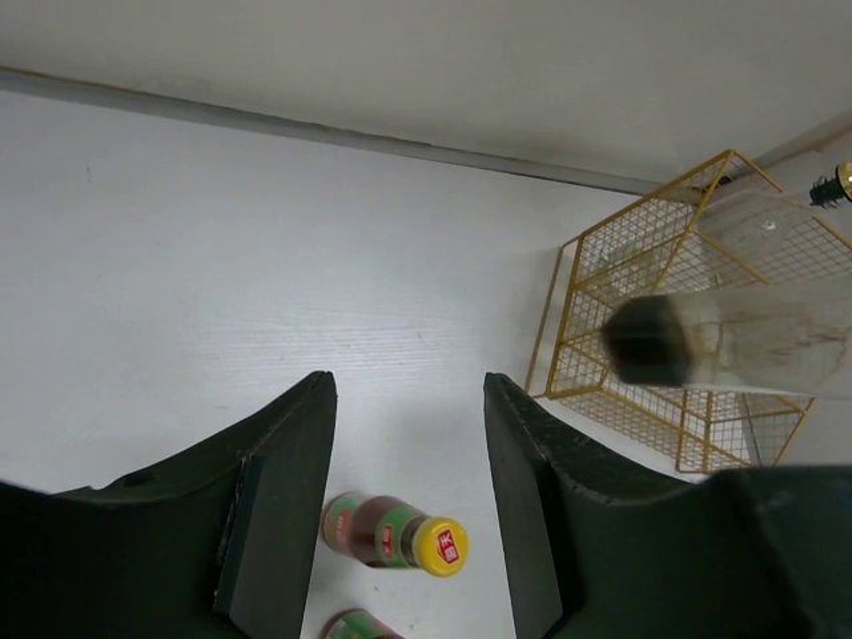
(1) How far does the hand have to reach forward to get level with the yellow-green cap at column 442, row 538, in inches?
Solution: 0.5 inches
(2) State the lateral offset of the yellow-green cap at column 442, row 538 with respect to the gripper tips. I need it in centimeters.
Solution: 1.3 centimeters right
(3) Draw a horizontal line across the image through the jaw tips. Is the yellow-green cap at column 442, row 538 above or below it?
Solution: below
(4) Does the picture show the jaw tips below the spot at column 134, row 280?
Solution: yes
